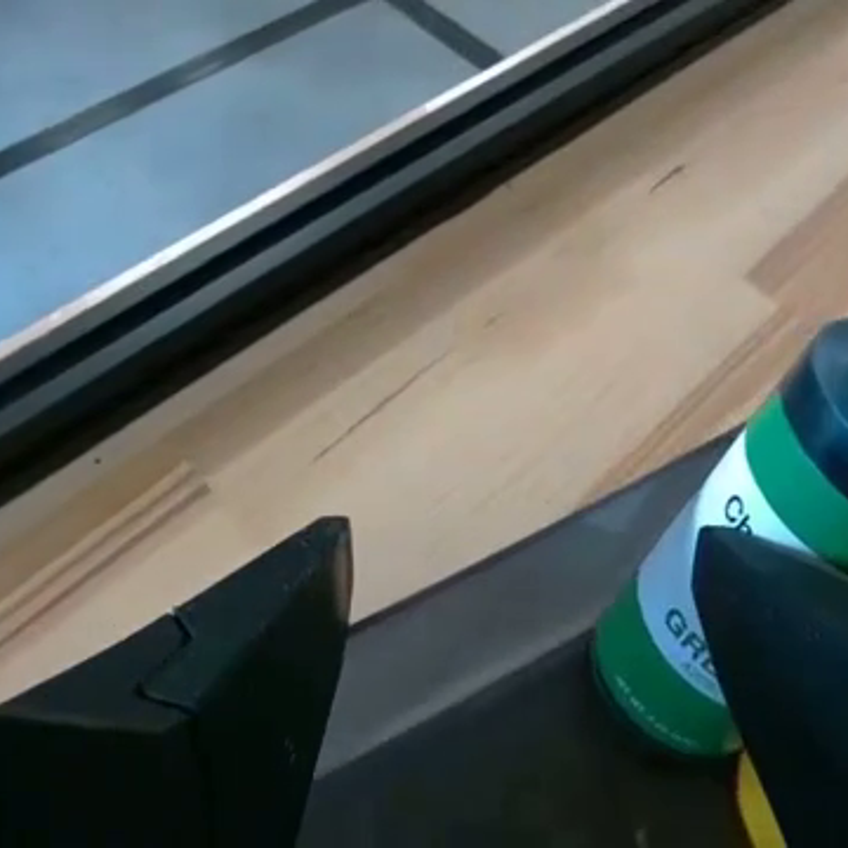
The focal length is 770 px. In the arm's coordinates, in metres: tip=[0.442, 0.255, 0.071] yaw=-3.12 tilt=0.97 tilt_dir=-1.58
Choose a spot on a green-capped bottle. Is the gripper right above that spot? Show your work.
Green-capped bottle: at (667, 618)
Going straight down, the gripper lands at: (509, 683)
Error right in the picture: about 0.023 m
Error up in the picture: about 0.000 m
Picture right, in the arm's axes = (cos(yaw), sin(yaw)) = (cos(-3.12), sin(-3.12)) = (-1.000, -0.022)
Picture up, in the arm's axes = (-sin(yaw), cos(yaw)) = (0.022, -1.000)
Move = error right * picture right + error up * picture up = 0.023 * (-1.000, -0.022) + 0.000 * (0.022, -1.000) = (-0.023, -0.001) m
Target = tip + move = (0.442, 0.255) + (-0.023, -0.001) = (0.419, 0.254) m
Length of the move = sqrt((-0.023)^2 + (-0.001)^2) = 0.023 m
Lined up (within 0.02 m)? 0.023 >= 0.02, so no
